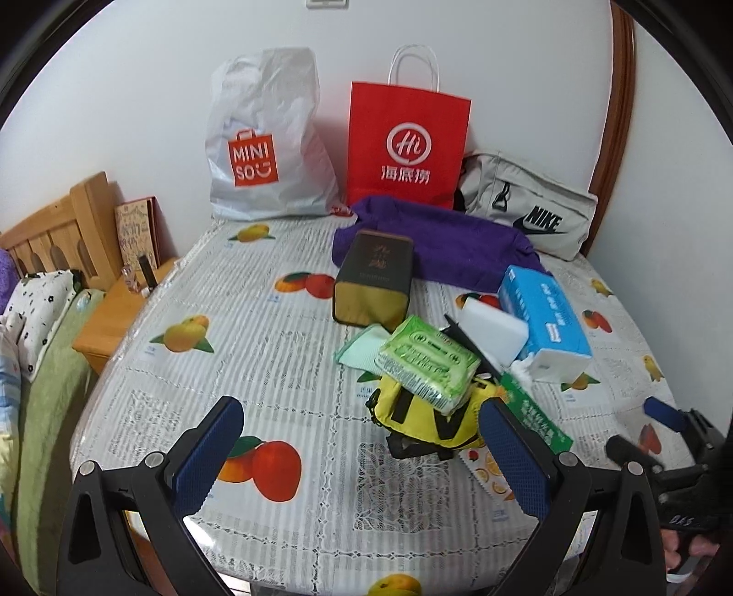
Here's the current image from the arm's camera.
Could you estimate how far the point at 173,258 is from the camera? Give it in metres. Just the number.
0.720
what depth is the point at 353,432 at
Give it in metres. Just the number.
0.234
Depth of the point at 341,545 from the viewer? Give it in metres. Just the number.
0.160
